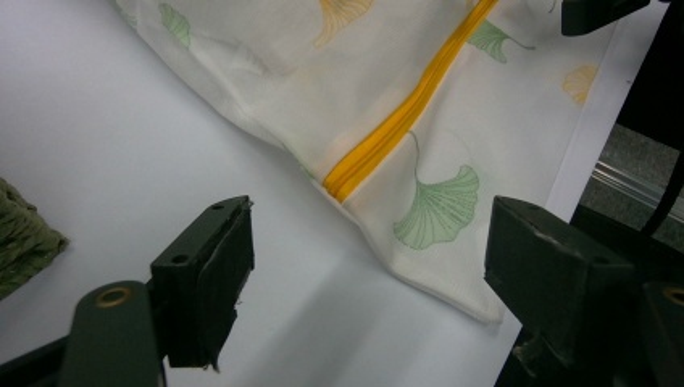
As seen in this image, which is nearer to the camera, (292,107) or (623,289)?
(623,289)

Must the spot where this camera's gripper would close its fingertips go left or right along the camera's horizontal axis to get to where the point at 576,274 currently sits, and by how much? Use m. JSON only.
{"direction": "right", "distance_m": 0.036}

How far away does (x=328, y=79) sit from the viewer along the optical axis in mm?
212

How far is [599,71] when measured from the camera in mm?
247

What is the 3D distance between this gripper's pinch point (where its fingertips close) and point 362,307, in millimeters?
50

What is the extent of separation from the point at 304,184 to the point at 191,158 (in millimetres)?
59

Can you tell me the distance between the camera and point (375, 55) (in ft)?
0.734

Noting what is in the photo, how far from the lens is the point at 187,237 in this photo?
0.075m

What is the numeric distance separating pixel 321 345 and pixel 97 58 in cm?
21.8

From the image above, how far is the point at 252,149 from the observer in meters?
0.186

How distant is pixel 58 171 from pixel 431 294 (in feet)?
0.599

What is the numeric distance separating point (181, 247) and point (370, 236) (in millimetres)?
100

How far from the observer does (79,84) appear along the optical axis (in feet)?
0.657

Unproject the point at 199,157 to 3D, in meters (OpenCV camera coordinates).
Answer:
(-0.073, -0.019, 0.179)

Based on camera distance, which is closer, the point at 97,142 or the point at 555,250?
the point at 555,250

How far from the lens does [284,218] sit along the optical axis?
6.48 inches

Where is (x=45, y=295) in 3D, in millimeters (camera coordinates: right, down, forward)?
(-114, 39, 134)

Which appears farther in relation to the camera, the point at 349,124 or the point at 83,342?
the point at 349,124

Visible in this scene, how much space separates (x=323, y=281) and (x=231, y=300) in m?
0.070

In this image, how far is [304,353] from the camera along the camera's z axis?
0.132m

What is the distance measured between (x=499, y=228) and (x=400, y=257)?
0.070 metres

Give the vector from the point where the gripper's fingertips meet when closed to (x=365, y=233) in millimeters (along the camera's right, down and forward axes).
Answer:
(1, 10, 47)

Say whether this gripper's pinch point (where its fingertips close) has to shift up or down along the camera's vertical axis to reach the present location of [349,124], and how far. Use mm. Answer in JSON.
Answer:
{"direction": "up", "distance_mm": 46}

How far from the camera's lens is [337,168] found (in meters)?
0.176

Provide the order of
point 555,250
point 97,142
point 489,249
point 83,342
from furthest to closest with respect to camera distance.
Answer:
point 97,142 > point 489,249 > point 555,250 > point 83,342

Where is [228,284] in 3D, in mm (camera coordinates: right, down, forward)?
(-26, 21, 80)

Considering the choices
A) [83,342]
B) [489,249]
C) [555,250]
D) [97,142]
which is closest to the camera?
[83,342]
